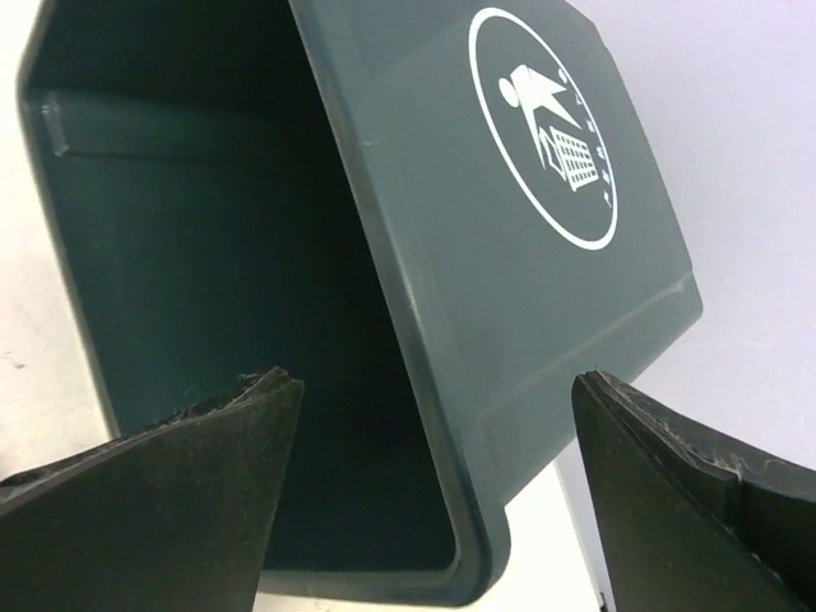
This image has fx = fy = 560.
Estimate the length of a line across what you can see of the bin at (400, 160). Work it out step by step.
True size ≈ 40.9 cm
Opposite edges: (73, 302), (699, 302)
Size in pixels = 699 - 73 = 626 px
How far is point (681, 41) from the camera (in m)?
0.479
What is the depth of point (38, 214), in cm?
33.8
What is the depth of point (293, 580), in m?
0.215
